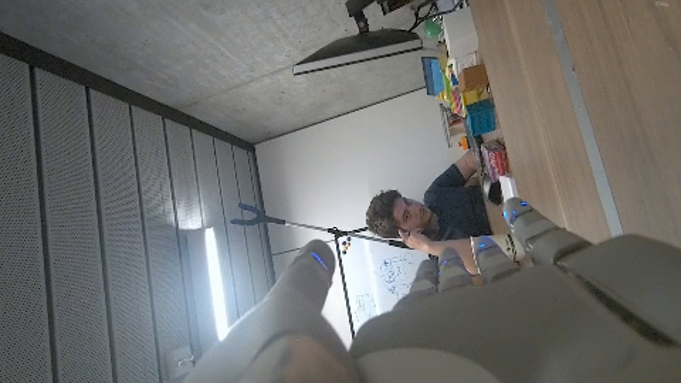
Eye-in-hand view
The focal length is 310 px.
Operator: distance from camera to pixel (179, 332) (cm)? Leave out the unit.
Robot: 171.7
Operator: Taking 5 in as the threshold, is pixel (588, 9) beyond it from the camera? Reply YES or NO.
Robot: YES.
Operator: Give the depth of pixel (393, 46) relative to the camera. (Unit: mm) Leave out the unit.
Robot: 867
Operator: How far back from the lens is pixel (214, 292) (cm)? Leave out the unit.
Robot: 183.4
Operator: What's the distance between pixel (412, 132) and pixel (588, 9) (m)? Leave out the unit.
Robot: 2.229
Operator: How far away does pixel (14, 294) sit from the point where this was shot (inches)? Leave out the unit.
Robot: 46.8
